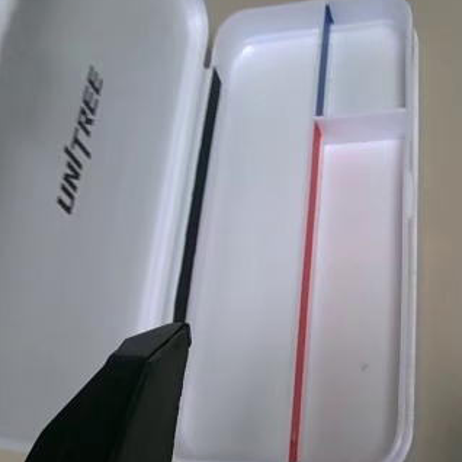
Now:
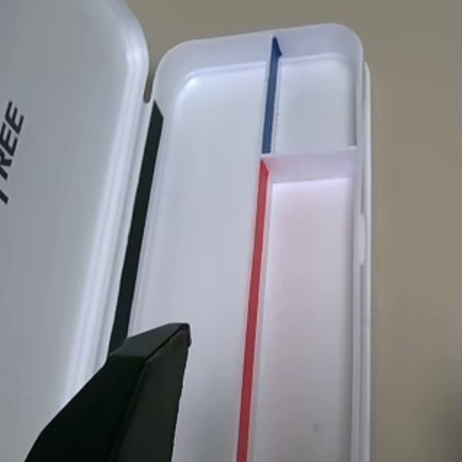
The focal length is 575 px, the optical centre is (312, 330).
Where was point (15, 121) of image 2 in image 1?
[96, 83]
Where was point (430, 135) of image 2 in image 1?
out of view
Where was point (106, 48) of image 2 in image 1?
[172, 16]
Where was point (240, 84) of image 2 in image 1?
[294, 51]
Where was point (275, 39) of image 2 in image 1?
[327, 7]
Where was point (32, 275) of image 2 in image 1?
[111, 224]
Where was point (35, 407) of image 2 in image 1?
[114, 342]
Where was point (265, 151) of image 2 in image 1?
[318, 114]
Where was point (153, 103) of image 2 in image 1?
[213, 69]
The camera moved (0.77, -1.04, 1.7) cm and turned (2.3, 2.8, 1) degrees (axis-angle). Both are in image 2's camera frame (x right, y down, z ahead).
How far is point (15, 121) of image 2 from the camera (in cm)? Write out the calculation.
In image 1: (96, 83)
Lens distortion: small
Corrected for the turn = (96, 83) rotated by (-2.3, -2.8, -1) degrees = (63, 109)
Parallax in x = 63 - 15 = 48 px
Pixels from centre = 63 - 312 = -249 px
Depth = (focal length * move right - pixels from centre * move ahead) / parallax = (575 * 0.77 - (-249) * 1.7) / 48 = (442.75 - (-423.3)) / 48 = 866.05 / 48 = 18.0 cm
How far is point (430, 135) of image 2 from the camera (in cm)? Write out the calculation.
In image 1: out of view, so can't triangulate
Depth ~ 21.5 cm
